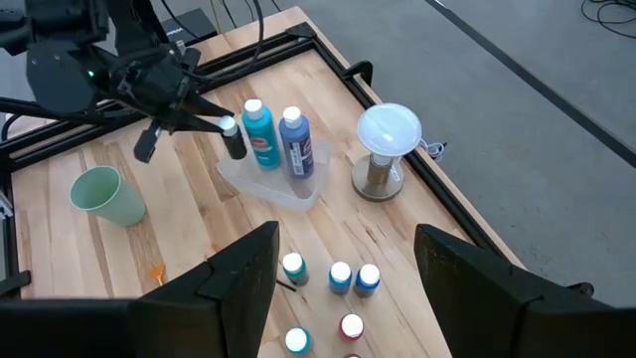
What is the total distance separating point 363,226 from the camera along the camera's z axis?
0.584m

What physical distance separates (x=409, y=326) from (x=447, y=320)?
469mm

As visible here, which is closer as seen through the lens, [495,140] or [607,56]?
[495,140]

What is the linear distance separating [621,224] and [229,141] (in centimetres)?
179.0

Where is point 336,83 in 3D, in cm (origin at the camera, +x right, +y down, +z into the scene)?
(4.1, -23.0, 76.0)

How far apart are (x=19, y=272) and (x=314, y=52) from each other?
755mm

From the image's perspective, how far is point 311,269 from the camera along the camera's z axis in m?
0.549

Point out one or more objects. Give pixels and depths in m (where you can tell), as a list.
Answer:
- clear plastic tray (299, 189)
- dark bottle (234, 141): 0.527 m

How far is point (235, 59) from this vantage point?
794 millimetres

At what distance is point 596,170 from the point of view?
5.194 ft

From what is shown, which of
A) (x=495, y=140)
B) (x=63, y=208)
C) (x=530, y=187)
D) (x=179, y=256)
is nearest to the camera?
(x=179, y=256)

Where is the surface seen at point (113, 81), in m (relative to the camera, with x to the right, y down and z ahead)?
(-0.253, -0.123, 0.394)

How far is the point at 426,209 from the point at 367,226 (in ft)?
0.381

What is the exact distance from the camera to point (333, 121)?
27.75 inches

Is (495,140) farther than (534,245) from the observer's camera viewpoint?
Yes

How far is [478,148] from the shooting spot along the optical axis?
167.7cm

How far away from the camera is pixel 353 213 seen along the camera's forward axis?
23.49 inches

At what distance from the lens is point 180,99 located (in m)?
0.440
